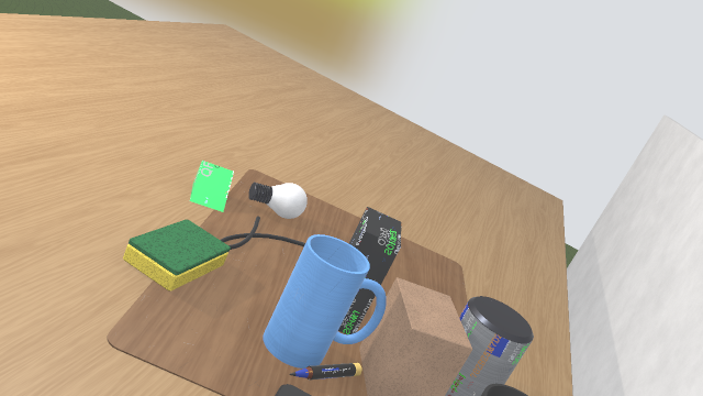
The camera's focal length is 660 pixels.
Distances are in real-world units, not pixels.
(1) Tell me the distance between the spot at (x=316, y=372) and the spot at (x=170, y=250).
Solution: 20 cm
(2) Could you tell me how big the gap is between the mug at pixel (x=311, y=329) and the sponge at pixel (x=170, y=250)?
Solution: 9 cm
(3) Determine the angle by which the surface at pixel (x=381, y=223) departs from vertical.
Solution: 90°
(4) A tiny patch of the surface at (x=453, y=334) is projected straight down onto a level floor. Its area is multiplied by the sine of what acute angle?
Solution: 90°
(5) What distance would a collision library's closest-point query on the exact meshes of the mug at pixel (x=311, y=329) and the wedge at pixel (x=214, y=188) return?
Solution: 23 cm
